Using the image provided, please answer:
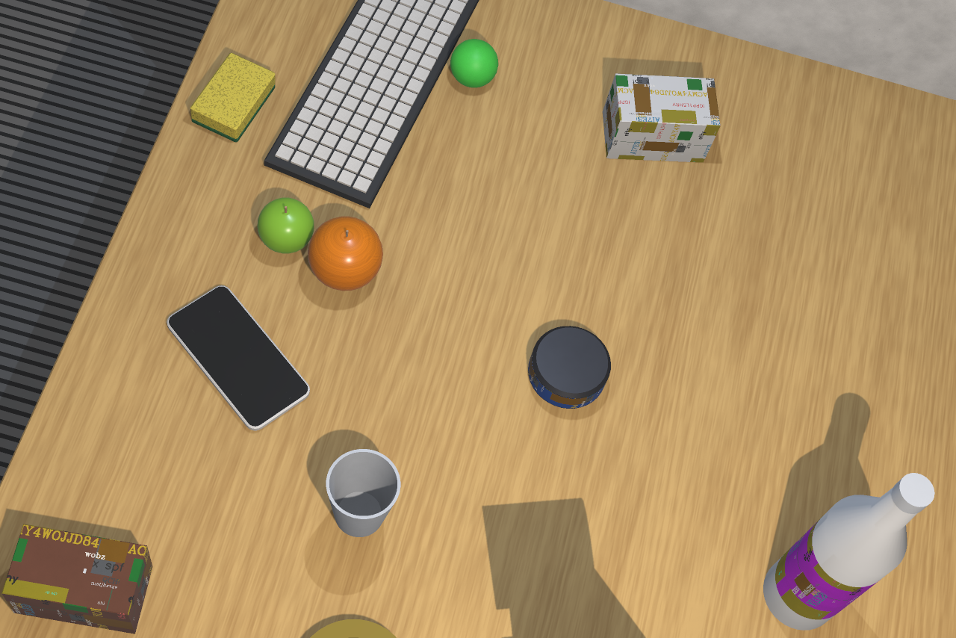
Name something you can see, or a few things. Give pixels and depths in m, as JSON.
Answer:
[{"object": "cup", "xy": [362, 491], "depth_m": 1.415}, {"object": "bottle", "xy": [844, 554], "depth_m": 1.244}]

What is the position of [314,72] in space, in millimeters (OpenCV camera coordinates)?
(-192, -291, 1652)

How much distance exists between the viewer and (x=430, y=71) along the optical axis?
1.656m

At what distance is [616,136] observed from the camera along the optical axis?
1605 millimetres

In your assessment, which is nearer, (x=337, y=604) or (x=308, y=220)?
(x=337, y=604)

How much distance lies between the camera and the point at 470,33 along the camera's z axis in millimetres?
1706

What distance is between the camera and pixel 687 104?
1.601 metres

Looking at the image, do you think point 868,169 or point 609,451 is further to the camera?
point 868,169

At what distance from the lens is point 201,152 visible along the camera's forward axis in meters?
1.582

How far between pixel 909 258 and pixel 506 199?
475 mm

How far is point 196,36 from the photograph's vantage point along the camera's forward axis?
8.192 feet

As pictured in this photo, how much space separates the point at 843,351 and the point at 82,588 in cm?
84.7

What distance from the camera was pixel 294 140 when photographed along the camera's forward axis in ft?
5.198

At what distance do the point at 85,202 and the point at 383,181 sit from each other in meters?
0.905

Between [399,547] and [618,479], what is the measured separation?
0.241m

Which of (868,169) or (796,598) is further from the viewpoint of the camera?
(868,169)

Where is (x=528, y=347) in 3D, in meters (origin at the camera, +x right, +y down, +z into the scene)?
(0.055, 0.030, 1.519)

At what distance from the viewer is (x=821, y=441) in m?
1.510
